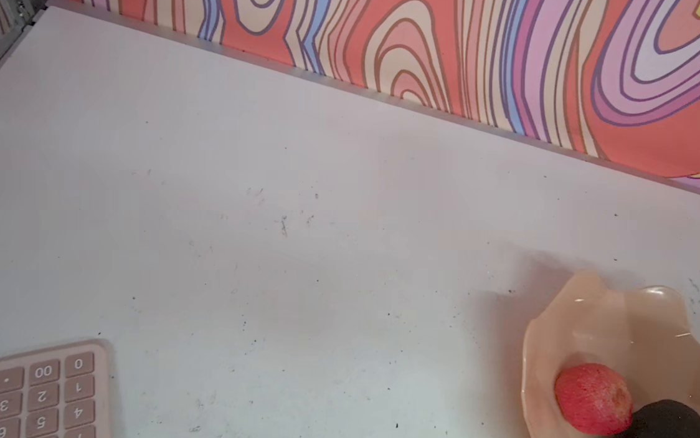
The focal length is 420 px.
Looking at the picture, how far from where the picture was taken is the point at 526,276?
1.485ft

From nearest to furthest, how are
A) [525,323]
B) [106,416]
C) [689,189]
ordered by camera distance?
1. [106,416]
2. [525,323]
3. [689,189]

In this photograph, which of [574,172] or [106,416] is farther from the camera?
[574,172]

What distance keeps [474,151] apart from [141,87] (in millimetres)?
393

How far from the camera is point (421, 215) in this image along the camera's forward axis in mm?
462

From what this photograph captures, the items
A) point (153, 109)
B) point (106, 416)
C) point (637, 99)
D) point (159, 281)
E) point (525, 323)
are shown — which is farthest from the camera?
point (637, 99)

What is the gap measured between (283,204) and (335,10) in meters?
0.237

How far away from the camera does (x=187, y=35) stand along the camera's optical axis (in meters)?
0.541

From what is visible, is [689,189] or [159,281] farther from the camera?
[689,189]

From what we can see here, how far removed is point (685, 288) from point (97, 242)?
641 millimetres

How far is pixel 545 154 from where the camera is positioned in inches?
22.44

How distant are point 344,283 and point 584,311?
0.744 ft

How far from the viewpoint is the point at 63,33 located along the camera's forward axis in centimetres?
47.3

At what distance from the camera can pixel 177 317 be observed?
33.7 cm

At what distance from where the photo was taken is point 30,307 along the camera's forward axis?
313 mm

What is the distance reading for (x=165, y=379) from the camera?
0.309 m

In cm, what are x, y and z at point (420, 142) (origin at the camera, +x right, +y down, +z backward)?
(8.6, -8.5, -52.3)

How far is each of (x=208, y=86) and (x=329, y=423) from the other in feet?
1.193

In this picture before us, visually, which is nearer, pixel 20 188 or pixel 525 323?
pixel 20 188

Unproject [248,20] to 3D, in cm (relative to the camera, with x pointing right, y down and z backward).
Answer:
(-12.4, -22.3, -52.8)

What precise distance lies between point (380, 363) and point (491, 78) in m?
0.380

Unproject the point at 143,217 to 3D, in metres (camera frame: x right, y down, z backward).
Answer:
(-0.188, -0.001, -0.378)

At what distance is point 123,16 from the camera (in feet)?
1.745
